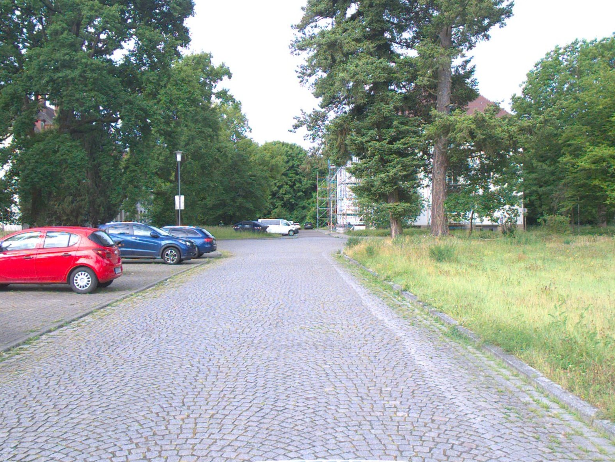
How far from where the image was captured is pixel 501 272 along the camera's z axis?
1650cm

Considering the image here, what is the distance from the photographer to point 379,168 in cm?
3670

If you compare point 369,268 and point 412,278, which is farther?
point 369,268

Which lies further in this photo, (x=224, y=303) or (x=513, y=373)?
(x=224, y=303)

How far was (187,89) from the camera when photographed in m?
44.9

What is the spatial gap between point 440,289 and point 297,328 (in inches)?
163

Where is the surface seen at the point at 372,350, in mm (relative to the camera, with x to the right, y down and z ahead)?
(759, 1330, 7426)

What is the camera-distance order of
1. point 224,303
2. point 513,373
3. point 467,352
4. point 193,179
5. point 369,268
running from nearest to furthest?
point 513,373 → point 467,352 → point 224,303 → point 369,268 → point 193,179

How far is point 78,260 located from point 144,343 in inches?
285

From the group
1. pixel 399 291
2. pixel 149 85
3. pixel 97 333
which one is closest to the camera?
pixel 97 333

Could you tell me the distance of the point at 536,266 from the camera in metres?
16.7

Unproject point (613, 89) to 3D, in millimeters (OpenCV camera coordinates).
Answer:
(20268, -8893, 41992)

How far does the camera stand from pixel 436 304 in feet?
36.7

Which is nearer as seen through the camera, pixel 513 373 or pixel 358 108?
pixel 513 373

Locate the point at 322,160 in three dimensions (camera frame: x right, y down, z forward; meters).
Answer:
(0.97, -4.26, 40.21)

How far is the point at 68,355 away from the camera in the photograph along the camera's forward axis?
296 inches

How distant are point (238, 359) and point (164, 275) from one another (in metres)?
12.7

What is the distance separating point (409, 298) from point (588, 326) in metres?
5.45

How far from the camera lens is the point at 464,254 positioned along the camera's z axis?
22.2 metres

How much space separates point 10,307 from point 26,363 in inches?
210

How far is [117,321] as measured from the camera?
10170 millimetres

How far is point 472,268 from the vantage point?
17.3 m

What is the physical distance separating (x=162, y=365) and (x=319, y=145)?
35162 millimetres
